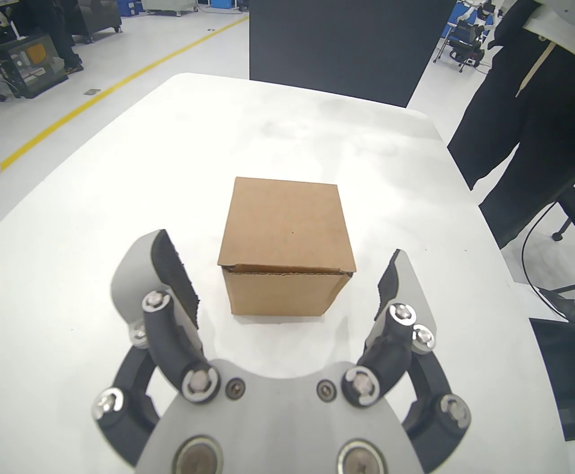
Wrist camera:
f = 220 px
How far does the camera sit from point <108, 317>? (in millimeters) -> Around 177mm.
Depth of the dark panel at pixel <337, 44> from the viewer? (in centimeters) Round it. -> Around 80cm.
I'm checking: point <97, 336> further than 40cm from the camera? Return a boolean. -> False
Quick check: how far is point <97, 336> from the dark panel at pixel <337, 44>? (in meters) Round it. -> Around 1.12m.
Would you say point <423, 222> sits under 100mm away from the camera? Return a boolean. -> False
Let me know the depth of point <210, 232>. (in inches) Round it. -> Around 9in.
